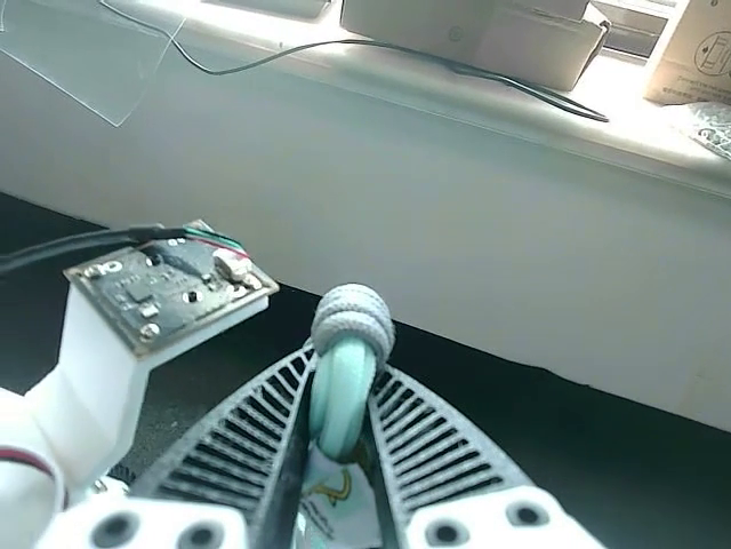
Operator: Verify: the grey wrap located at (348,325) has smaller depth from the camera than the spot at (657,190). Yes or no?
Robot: yes
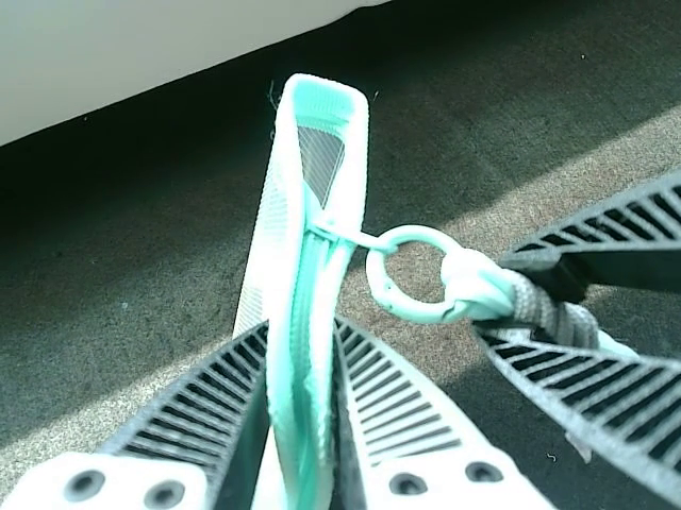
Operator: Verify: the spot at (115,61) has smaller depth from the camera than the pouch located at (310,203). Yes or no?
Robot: no
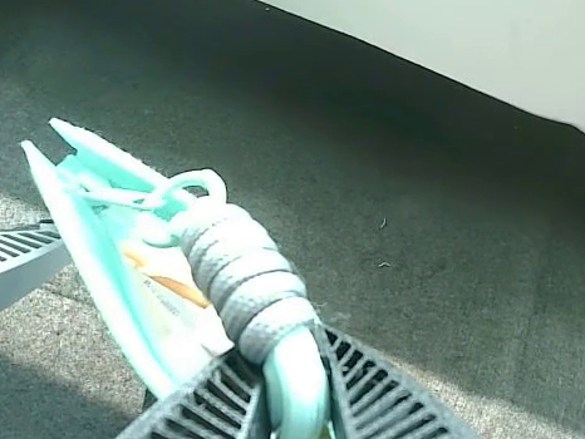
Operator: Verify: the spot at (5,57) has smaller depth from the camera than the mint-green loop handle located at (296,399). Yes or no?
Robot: no
